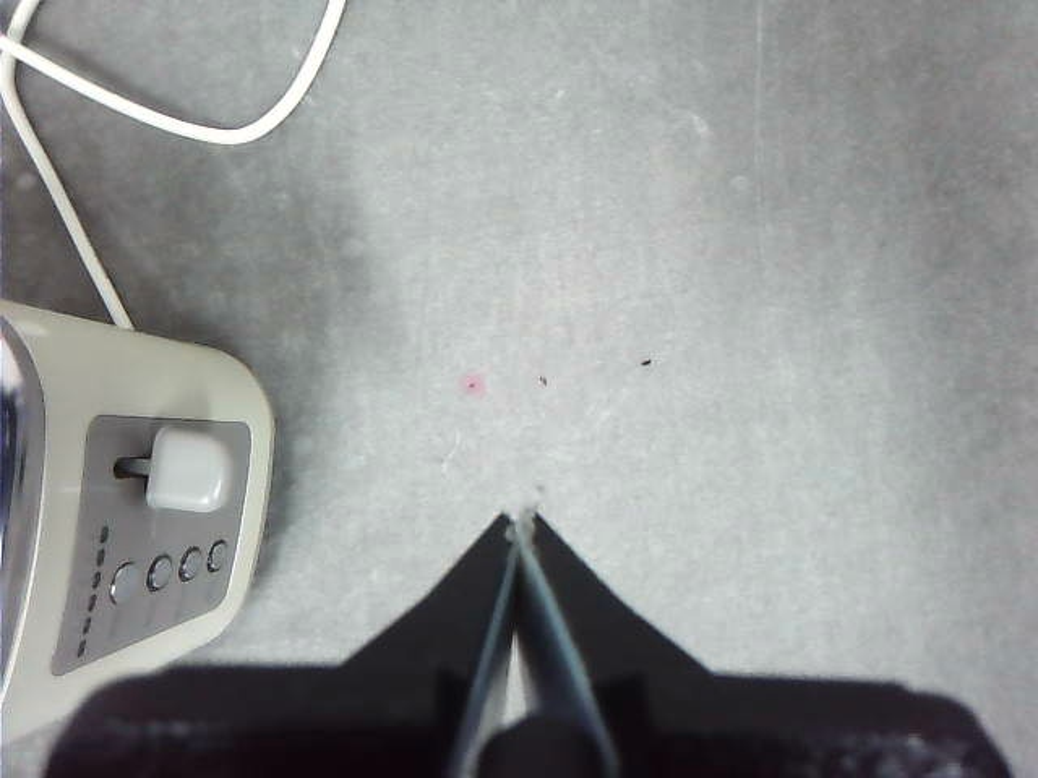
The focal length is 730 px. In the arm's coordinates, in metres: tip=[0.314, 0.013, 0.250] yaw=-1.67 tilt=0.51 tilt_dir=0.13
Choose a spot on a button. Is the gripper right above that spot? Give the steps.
Button: at (159, 571)
Where the gripper would land: (586, 497)
Offset right in the image ≈ -0.152 m
Offset up in the image ≈ -0.026 m
Image right, in the arm's axes = (cos(yaw), sin(yaw)) = (cos(-1.67), sin(-1.67)) = (-0.099, -0.995)
Image up, in the arm's axes = (-sin(yaw), cos(yaw)) = (0.995, -0.099)
Move = offset right * image right + offset up * image up = -0.152 * (-0.099, -0.995) + (-0.026) * (0.995, -0.099) = (-0.011, 0.154) m
Target = tip + move = (0.314, 0.013) + (-0.011, 0.154) = (0.303, 0.167) m
Distance to move = sqrt((-0.011)^2 + 0.154^2) = 0.154 m
Lined up (within 0.02 m)? 0.154 >= 0.02, so no
